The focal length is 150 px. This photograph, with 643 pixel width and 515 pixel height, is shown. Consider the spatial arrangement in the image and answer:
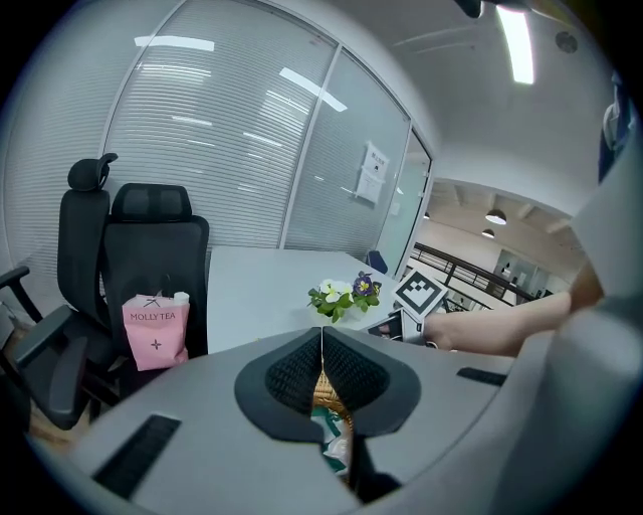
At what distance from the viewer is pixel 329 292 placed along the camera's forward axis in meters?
0.342

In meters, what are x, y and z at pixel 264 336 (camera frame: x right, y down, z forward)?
(-0.131, 0.193, 0.321)

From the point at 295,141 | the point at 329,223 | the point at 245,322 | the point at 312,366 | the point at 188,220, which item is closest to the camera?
the point at 312,366

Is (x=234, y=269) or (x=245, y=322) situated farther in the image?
(x=234, y=269)

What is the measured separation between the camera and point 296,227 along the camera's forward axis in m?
1.009

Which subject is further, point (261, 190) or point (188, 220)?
point (261, 190)

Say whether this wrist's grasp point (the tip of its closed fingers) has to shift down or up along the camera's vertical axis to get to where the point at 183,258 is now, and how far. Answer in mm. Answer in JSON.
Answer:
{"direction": "up", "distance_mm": 40}

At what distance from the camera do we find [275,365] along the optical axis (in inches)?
2.43

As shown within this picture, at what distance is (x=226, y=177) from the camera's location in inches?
25.76

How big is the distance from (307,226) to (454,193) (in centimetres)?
434.7

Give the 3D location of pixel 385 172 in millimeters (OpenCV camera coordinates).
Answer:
(632, -800, 1299)

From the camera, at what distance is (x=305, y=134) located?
0.793 m

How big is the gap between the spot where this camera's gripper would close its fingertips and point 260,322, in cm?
32.2

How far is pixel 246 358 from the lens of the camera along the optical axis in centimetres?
6.3

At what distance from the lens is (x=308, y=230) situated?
1.072 meters

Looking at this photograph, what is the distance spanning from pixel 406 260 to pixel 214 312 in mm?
2634

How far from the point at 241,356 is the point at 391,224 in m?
1.989

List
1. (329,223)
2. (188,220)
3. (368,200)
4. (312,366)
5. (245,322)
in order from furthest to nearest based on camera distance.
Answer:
(368,200) > (329,223) > (188,220) > (245,322) > (312,366)

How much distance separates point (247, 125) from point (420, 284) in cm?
97.9

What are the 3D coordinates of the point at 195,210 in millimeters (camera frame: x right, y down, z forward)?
(-625, -222, 618)

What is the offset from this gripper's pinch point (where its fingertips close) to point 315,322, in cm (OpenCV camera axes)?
(-2.0, 14.2, 30.6)

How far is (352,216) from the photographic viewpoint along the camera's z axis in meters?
1.264

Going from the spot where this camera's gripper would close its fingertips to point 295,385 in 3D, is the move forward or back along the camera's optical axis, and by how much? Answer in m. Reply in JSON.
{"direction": "back", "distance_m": 0.039}

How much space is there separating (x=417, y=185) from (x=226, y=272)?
249.6cm

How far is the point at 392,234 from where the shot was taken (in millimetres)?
1874

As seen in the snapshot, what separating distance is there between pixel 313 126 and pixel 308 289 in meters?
0.986

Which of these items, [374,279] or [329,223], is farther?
[329,223]
